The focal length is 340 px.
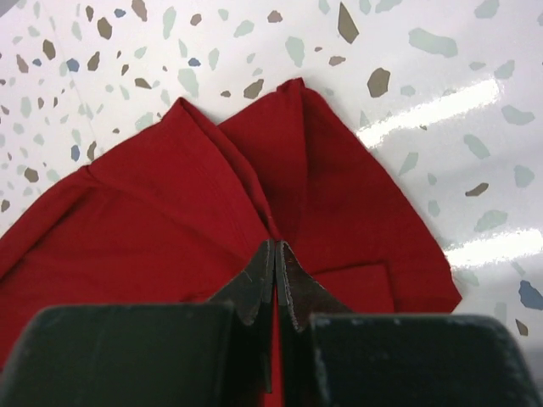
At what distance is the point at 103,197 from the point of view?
319 millimetres

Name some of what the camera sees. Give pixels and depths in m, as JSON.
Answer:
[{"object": "cloth", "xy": [288, 170], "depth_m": 0.246}]

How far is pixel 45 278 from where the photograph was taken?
1.195 ft

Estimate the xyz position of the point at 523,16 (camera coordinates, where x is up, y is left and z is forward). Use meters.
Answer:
(0.112, -0.142, 0.192)

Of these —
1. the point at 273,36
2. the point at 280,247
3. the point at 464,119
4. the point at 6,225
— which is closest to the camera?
the point at 280,247

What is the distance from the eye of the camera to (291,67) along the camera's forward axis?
241 millimetres

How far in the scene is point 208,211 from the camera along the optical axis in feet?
0.871

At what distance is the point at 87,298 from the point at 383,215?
31.2 centimetres

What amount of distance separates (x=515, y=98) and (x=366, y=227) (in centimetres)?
12.1

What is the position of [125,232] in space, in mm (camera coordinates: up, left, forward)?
(-23, 146, 318)

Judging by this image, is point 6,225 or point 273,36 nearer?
point 273,36

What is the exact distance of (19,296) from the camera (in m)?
0.382

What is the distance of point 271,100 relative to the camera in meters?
0.244

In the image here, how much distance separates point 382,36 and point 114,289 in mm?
325

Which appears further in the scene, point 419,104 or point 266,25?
point 266,25

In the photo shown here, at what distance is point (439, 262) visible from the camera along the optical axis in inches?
8.95

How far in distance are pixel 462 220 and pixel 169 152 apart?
226 millimetres

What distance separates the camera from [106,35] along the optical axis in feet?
0.948
